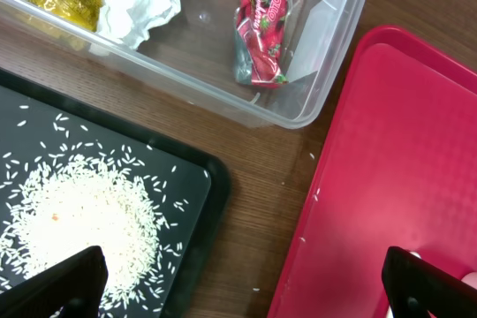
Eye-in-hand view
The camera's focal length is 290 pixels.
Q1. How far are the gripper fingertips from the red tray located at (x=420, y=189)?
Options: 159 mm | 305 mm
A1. 305 mm

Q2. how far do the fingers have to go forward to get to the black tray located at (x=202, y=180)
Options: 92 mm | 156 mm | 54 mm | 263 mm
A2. 156 mm

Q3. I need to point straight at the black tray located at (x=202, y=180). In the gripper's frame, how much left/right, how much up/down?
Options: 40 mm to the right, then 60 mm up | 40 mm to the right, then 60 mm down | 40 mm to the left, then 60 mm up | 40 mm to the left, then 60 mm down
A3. 40 mm to the left, then 60 mm down

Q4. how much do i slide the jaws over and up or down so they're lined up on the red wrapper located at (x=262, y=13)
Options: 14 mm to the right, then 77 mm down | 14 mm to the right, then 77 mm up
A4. 14 mm to the right, then 77 mm up

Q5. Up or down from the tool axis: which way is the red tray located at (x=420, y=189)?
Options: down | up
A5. down

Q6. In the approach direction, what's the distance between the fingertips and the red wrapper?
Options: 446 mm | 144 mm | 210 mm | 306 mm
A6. 210 mm

